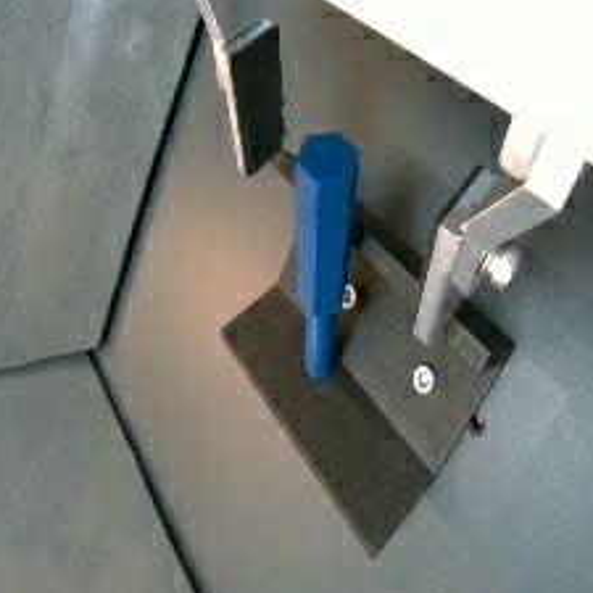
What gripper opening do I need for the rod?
around 2 cm
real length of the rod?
around 10 cm
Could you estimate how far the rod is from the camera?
around 15 cm
